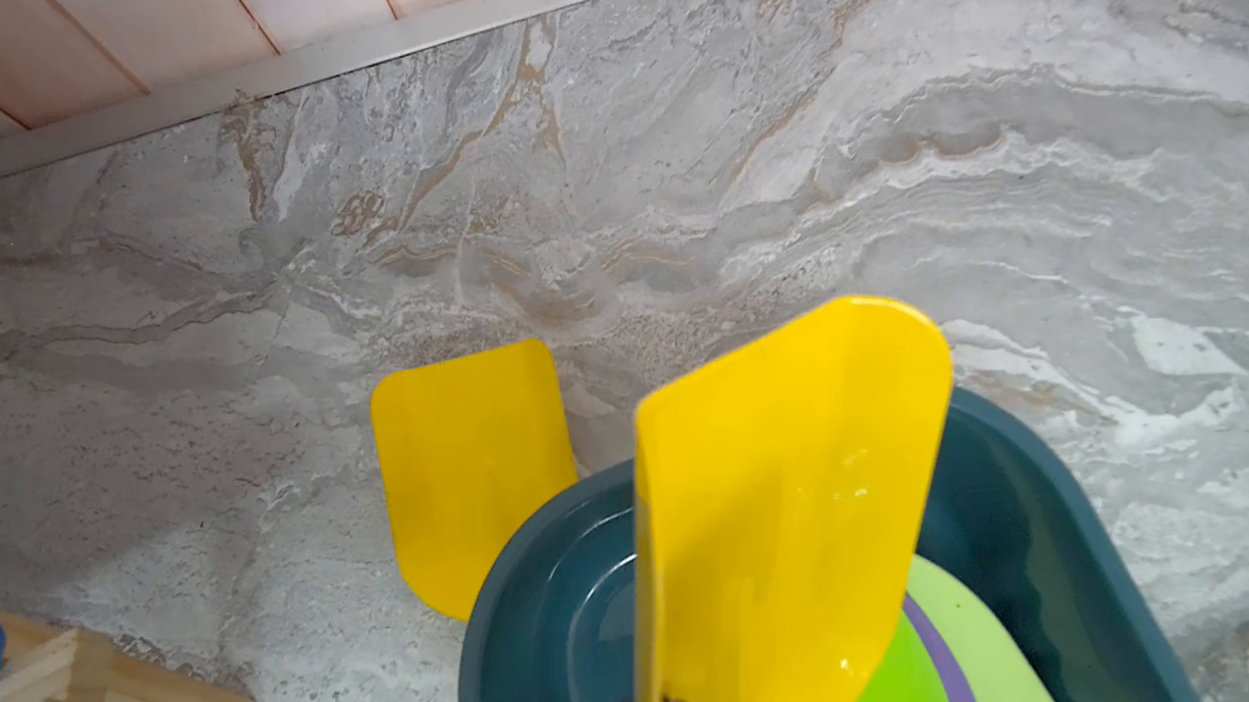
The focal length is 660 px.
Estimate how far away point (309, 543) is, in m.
0.238
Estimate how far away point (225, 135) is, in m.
0.296
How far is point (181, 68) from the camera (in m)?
0.305
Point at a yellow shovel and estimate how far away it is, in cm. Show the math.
Pixel: (470, 418)
Edges: (387, 503), (574, 464)
Apparent size = sqrt((574 - 387)^2 + (503 - 464)^2) = 191 px
Physical size: about 6.4 cm
Distance = focal length * physical size / apparent size = 660 * 6.4 / 191 = 22.1 cm
